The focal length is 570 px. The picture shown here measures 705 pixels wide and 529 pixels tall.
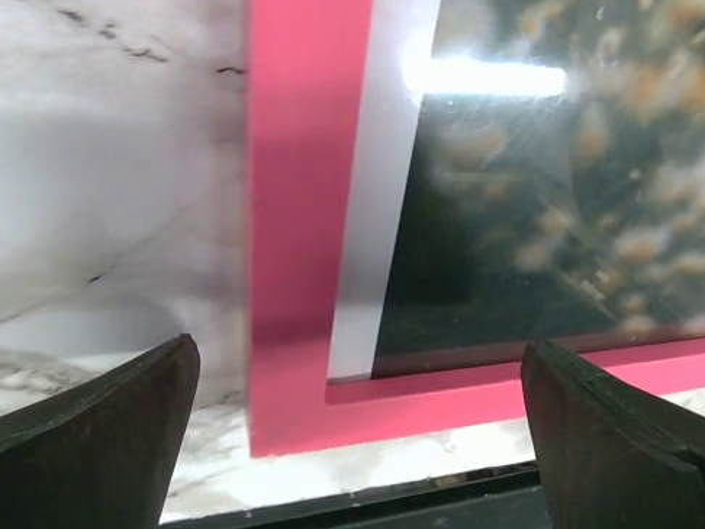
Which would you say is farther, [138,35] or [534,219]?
[534,219]

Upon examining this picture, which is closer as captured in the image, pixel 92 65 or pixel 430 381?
pixel 92 65

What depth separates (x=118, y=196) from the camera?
0.426 ft

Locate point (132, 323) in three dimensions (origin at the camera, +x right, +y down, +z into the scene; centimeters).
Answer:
(-5.7, 1.6, 15.1)

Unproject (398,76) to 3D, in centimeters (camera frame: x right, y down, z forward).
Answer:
(1.0, -3.9, 12.0)

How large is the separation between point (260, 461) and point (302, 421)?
0.156ft

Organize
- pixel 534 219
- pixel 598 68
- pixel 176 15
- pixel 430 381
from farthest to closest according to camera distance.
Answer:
pixel 430 381 > pixel 534 219 > pixel 598 68 > pixel 176 15

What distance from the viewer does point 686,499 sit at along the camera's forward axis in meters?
0.07

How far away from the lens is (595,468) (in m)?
0.10

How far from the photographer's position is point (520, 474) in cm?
26.1

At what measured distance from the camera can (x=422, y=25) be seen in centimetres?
11.5

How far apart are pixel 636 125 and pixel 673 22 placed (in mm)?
25

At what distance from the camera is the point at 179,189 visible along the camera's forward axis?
13.2 centimetres

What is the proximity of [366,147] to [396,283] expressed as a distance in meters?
0.04

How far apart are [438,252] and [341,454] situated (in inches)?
3.86

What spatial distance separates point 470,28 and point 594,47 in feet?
0.11

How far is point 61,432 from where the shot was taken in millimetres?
88

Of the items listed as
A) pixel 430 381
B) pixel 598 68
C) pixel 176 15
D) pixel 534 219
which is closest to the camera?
pixel 176 15

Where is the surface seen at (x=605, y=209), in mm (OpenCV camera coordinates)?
(72, -16, 157)

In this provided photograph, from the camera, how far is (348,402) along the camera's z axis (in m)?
0.17

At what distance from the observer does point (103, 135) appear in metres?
0.12

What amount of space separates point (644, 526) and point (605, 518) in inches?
0.59
